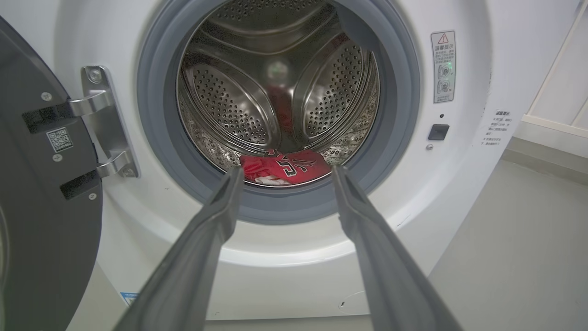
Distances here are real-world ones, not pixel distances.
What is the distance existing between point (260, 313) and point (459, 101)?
530 mm

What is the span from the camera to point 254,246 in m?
0.39

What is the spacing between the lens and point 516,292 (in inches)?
23.07

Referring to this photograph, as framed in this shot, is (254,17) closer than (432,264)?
No

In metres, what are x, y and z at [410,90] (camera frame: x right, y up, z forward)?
(0.139, 0.082, 0.262)

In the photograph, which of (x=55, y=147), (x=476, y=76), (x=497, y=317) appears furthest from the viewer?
(x=497, y=317)

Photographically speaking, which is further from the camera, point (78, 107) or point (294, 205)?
point (294, 205)

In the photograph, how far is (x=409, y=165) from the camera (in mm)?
322

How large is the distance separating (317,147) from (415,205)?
39.8cm

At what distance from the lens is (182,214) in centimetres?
34.5

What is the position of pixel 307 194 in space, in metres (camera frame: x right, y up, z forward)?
(0.026, -0.060, 0.394)

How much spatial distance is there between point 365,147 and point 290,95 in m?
0.35

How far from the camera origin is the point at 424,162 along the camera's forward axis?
319mm

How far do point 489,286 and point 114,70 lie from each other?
94.1 centimetres

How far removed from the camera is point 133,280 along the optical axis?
392mm

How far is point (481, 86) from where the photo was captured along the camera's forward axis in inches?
9.98

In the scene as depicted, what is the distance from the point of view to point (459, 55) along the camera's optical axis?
9.68 inches

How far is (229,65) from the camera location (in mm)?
585

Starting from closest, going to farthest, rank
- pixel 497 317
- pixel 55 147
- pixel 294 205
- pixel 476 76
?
1. pixel 55 147
2. pixel 476 76
3. pixel 294 205
4. pixel 497 317

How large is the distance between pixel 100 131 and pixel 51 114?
6.0 cm

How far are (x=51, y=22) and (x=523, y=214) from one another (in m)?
1.36

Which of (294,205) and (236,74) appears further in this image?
(236,74)

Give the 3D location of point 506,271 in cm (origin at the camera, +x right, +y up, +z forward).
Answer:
(64.0, -33.3, 64.0)
